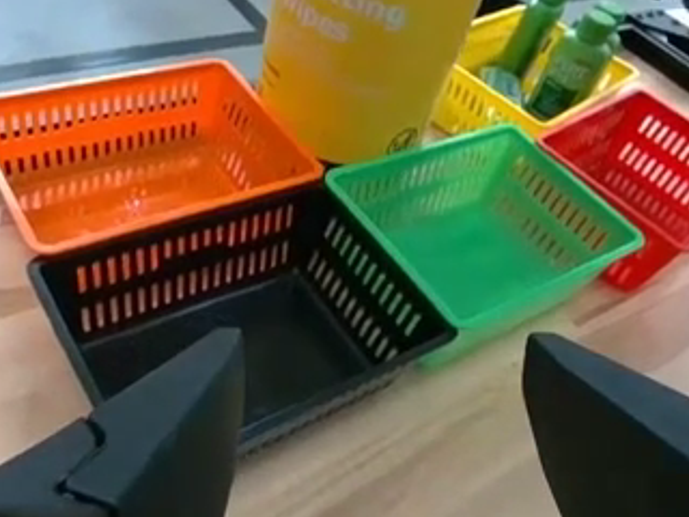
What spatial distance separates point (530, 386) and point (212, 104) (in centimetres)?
36.0

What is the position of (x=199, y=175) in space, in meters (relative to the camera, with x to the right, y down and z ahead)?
(-0.089, -0.051, 0.425)

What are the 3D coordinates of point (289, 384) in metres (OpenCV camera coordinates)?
(-0.027, 0.061, 0.339)

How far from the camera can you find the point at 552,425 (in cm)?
9.5

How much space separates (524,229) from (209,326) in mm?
215

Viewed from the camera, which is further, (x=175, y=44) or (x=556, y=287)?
(x=175, y=44)

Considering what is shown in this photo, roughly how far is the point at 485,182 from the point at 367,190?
0.344 ft

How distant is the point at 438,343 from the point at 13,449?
185 mm

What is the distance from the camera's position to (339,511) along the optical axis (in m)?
0.304

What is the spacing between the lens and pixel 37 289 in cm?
27.9

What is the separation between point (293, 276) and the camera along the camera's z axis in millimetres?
386

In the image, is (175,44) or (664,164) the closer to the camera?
(664,164)

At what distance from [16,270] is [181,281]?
0.086m

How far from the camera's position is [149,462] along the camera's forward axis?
0.066 meters

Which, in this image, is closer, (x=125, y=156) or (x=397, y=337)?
(x=397, y=337)

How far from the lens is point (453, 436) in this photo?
1.131 ft

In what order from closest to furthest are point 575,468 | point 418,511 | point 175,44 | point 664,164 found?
point 575,468
point 418,511
point 664,164
point 175,44

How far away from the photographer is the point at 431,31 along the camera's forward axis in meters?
0.344

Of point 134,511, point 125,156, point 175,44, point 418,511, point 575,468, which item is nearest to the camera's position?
point 134,511

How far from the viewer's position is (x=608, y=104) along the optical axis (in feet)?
1.649

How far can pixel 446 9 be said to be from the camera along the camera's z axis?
0.337 meters

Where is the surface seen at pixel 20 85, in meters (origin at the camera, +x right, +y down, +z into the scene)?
(-0.848, -0.453, 1.779)

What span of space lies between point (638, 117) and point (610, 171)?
4.5 centimetres
